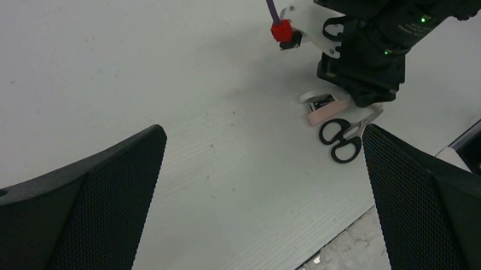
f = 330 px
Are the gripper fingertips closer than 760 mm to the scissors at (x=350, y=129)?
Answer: yes
